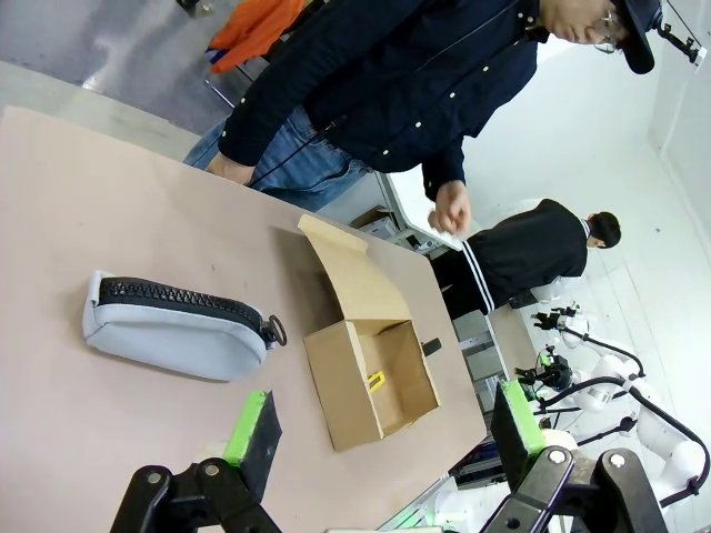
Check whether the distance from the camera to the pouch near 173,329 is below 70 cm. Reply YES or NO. YES.
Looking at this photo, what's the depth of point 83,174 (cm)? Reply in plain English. The z-distance from the camera to point 83,174 is 39.8 cm.
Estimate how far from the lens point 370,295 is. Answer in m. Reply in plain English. Measured from the camera, point 370,295 is 0.689 m away.
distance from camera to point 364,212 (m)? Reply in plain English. The camera sees point 364,212 at a depth of 2.722 m.
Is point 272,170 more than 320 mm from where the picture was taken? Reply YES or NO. YES.
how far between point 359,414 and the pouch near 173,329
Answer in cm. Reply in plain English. Measured in 3D, the distance from point 359,414 to the pouch near 173,329 is 30.5 cm.
